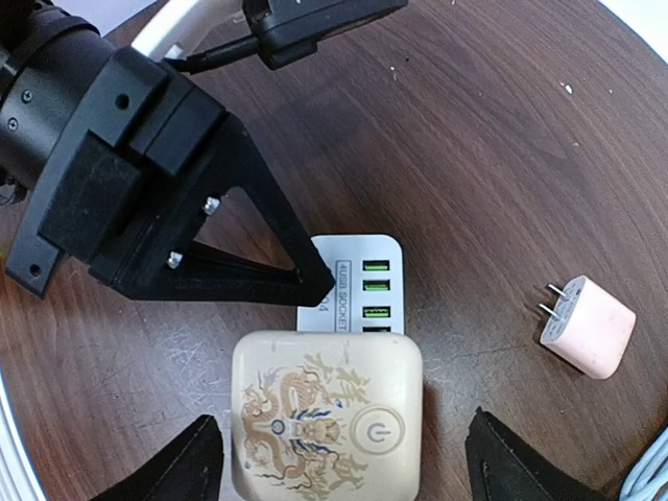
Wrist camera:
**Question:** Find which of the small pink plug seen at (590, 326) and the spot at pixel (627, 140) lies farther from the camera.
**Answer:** The spot at pixel (627, 140), I'd say.

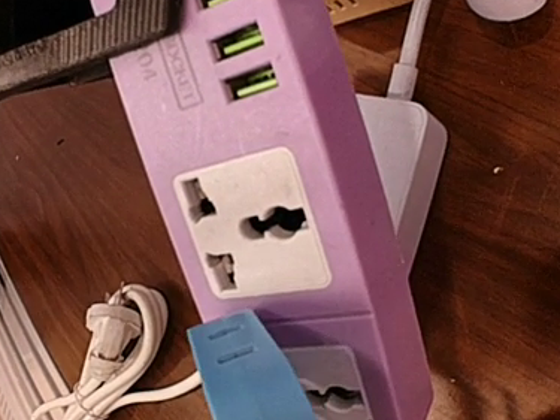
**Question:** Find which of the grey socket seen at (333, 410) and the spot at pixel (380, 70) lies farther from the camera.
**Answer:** The spot at pixel (380, 70), I'd say.

